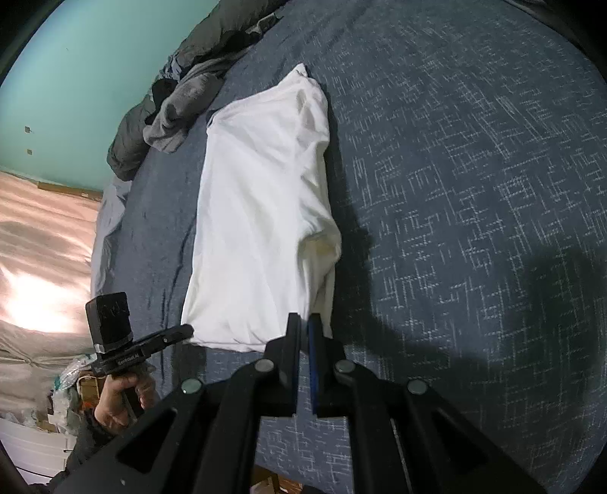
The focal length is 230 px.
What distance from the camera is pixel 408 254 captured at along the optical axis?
149 mm

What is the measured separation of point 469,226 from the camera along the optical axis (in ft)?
0.397

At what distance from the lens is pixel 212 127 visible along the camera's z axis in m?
0.364

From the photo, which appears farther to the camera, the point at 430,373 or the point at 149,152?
the point at 149,152

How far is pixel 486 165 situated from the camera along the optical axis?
115mm

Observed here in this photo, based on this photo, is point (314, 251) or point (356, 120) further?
point (356, 120)

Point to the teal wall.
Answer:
(83, 68)

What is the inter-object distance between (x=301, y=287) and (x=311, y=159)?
0.119m

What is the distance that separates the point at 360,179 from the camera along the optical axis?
19.0 cm

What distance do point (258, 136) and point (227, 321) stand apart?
9.22 inches

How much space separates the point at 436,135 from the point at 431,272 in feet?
0.364

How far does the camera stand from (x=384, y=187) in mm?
173

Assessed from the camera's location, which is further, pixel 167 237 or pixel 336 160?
pixel 167 237

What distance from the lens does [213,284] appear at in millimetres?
279

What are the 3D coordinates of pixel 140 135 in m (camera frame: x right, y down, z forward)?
(-0.924, -0.705, 0.956)

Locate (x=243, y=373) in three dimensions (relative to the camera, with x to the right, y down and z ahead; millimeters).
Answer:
(-22, 44, 80)

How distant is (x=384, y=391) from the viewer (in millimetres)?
75

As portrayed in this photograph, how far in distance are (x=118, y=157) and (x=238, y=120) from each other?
1.391 metres
